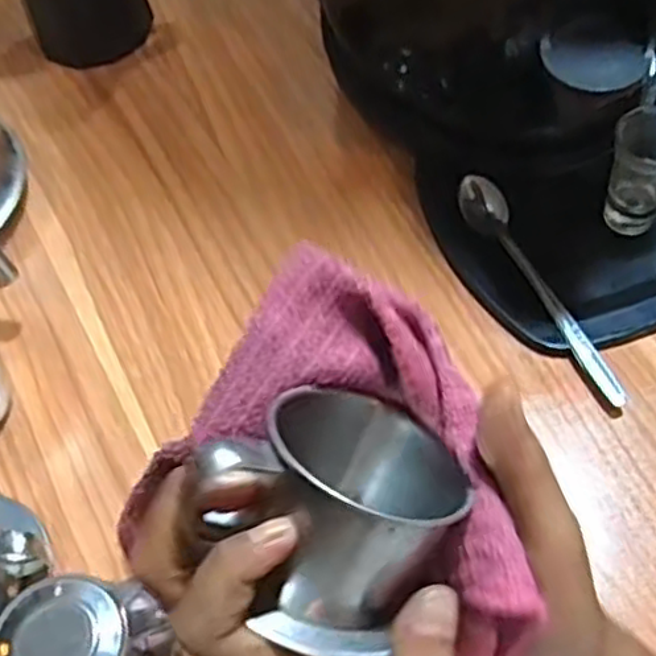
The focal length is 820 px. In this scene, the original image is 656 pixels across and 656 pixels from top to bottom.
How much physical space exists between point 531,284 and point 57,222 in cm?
31.7

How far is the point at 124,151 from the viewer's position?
0.61 metres

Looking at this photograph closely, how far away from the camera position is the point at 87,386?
510 millimetres

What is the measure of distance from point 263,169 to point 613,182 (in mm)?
235

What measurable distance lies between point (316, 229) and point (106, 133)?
0.18 meters

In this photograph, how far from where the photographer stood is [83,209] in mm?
585

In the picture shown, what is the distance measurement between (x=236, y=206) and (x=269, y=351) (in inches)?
13.17

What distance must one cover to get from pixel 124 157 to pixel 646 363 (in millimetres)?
381

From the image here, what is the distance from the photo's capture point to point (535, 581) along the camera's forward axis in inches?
8.82

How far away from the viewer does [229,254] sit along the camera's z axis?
554 millimetres

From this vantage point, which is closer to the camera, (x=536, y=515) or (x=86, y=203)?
(x=536, y=515)

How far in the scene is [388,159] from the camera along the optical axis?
58.4 cm

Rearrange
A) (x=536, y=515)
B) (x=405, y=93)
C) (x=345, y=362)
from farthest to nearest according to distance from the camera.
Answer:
(x=405, y=93) > (x=345, y=362) > (x=536, y=515)

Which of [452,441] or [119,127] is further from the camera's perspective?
[119,127]

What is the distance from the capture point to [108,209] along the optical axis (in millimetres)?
584

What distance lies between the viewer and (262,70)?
0.64m

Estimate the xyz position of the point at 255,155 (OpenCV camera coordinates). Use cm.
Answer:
(-4.7, -11.7, 59.5)

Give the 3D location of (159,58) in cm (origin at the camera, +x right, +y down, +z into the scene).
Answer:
(-12.3, -19.8, 66.0)

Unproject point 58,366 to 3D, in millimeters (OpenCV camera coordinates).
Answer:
(-162, 26, 519)

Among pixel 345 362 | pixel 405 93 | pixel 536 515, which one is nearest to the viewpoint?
pixel 536 515

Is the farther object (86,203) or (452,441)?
(86,203)

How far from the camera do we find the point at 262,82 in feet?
2.08

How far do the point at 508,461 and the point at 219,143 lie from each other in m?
0.43
